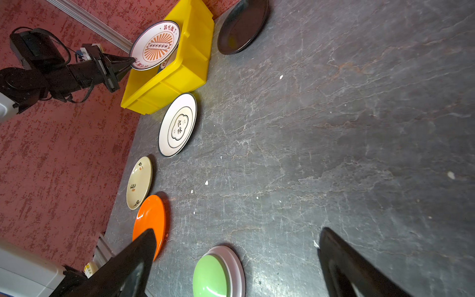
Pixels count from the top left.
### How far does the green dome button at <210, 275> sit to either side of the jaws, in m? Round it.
0.03 m left

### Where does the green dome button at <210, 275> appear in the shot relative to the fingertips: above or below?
below

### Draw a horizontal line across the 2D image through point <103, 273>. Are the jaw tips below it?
no

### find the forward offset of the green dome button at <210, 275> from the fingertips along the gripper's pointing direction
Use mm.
73 mm

